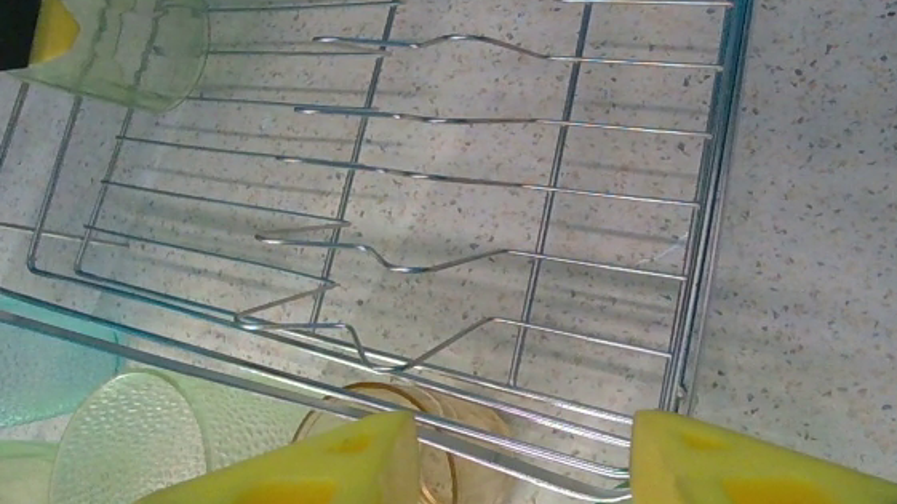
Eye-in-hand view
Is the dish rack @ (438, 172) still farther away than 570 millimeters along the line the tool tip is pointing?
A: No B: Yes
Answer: A
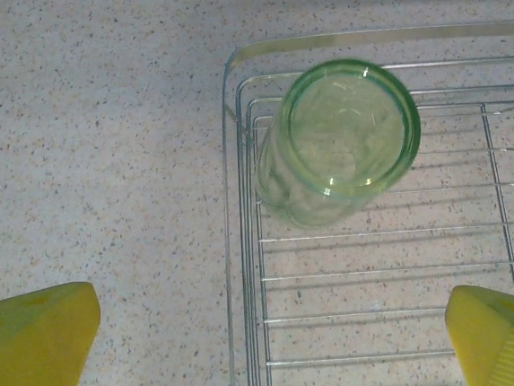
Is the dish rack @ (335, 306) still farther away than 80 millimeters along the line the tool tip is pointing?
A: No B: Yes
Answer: B
